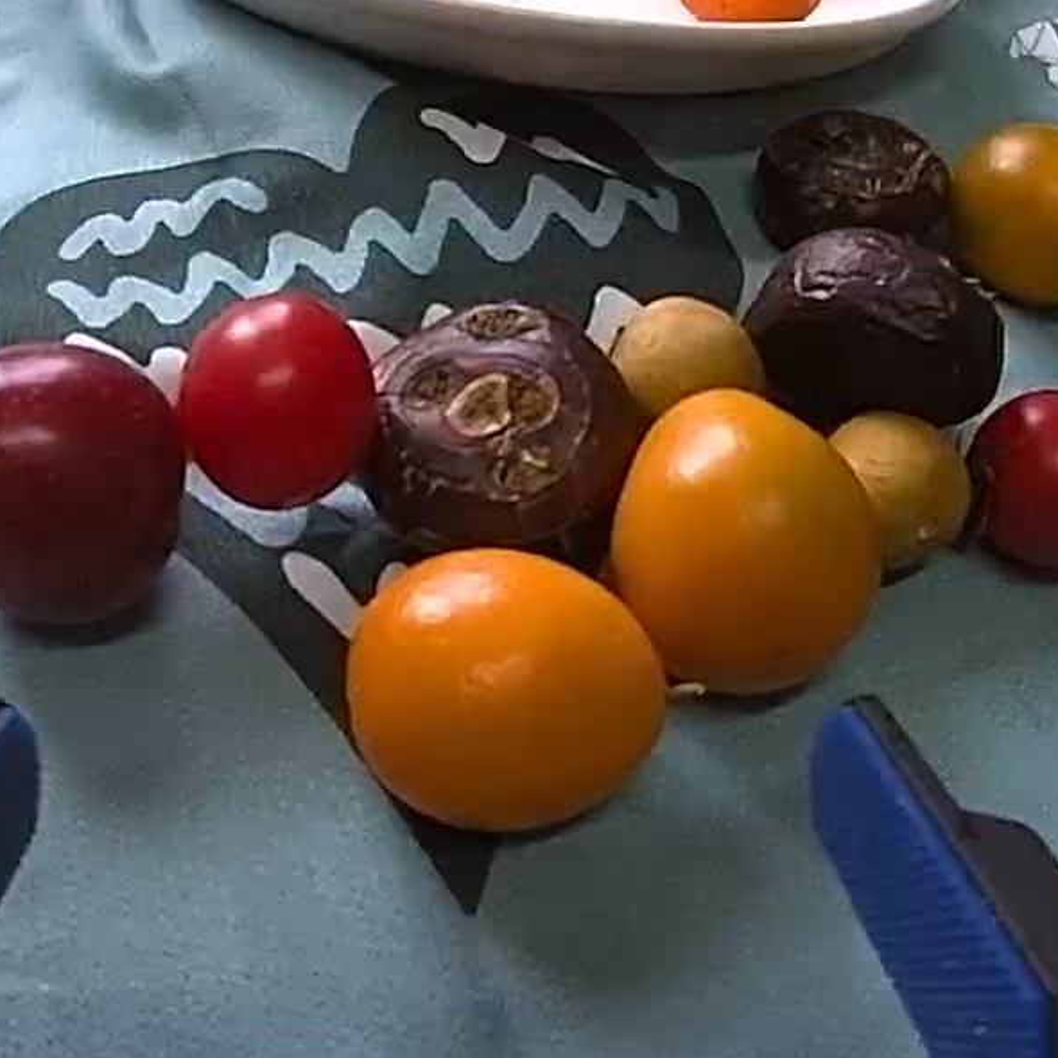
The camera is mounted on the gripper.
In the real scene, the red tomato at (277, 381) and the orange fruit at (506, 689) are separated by 2.1 in, point to point.
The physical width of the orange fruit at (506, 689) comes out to 1.5 in.
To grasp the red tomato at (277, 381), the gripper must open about 1.1 in.
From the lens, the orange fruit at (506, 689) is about 4.8 in away.
